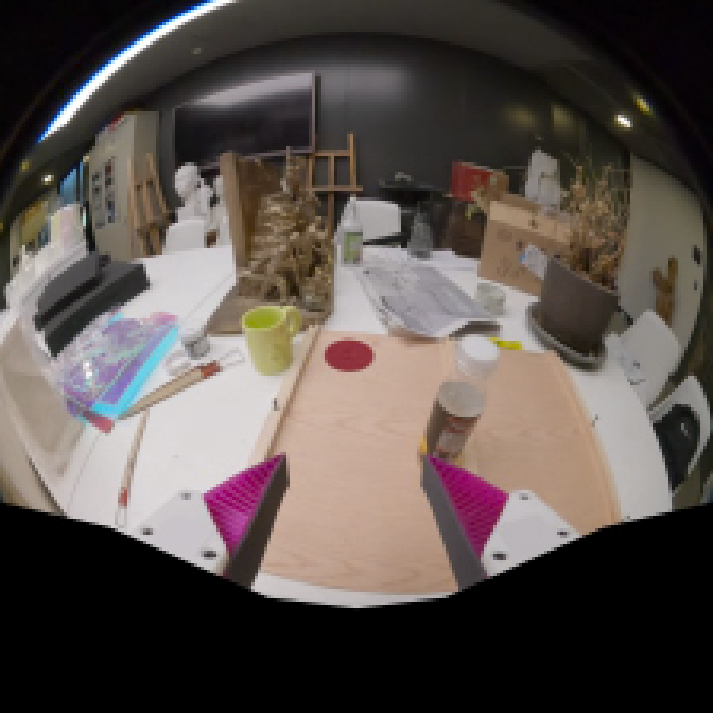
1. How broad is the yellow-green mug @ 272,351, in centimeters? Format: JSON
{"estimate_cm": 7.8}
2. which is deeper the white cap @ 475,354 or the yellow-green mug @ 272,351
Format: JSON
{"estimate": "yellow-green mug"}
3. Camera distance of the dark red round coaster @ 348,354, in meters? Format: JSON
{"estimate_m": 0.543}
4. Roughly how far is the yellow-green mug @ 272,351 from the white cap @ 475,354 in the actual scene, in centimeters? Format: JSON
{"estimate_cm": 33.7}
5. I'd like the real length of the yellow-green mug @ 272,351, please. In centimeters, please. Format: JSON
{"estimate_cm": 12.4}
